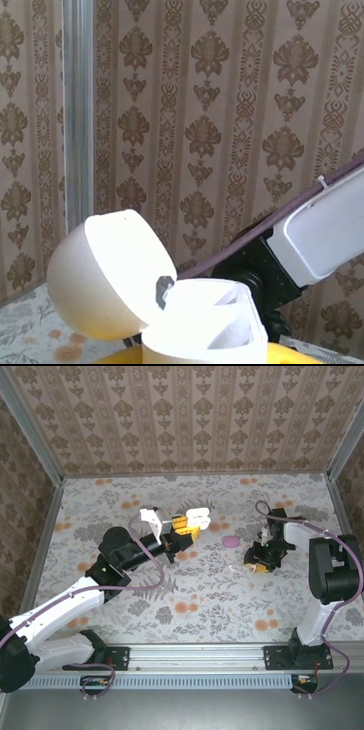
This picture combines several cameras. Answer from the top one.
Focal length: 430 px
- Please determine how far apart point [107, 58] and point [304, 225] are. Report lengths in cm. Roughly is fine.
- 59 cm
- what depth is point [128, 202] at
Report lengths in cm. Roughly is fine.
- 86 cm
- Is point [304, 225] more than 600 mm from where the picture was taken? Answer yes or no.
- no
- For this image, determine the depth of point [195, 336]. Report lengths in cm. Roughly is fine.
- 8 cm
